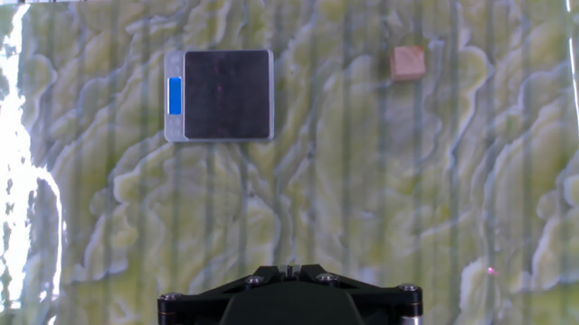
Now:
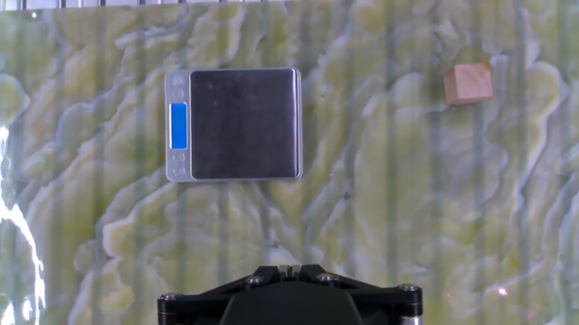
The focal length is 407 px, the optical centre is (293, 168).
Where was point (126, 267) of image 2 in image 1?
[132, 211]
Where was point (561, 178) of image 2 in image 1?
[486, 141]
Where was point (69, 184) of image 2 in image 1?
[87, 143]
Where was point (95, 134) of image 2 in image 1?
[108, 103]
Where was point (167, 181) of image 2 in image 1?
[166, 142]
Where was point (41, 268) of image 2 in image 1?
[64, 211]
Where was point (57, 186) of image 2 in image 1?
[78, 145]
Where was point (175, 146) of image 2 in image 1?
[171, 112]
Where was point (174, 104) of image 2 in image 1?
[171, 78]
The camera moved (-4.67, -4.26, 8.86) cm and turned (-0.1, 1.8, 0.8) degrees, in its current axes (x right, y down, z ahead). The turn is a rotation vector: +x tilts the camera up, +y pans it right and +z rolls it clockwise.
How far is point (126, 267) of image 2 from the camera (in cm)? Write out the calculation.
In image 1: (132, 211)
Lens distortion: small
Corrected for the turn = (132, 211) rotated by (0.1, -1.8, -0.8) degrees = (118, 213)
Disparity in y = 213 − 267 = -54 px
Pixels from centre = 213 − 168 = 45 px
Depth = (focal length × move down − pixels from centre × move ahead) ÷ disparity = (407 × (-4.26) − 45 × 8.86) ÷ (-54) = (-1733.82 − 398.7) ÷ (-54) = -2132.52 ÷ (-54) = 39.5 cm
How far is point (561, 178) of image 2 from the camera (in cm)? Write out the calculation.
In image 1: (486, 141)
Lens distortion: small
Corrected for the turn = (486, 141) rotated by (0.1, -1.8, -0.8) degrees = (470, 138)
Disparity in x = 470 − 561 = -91 px
Pixels from centre = 470 − 293 = 177 px
Depth = (focal length × move right − pixels from centre × move ahead) ÷ disparity = (407 × (-4.67) − 177 × 8.86) ÷ (-91) = (-1900.69 − 1568.22) ÷ (-91) = -3468.91 ÷ (-91) = 38.1 cm
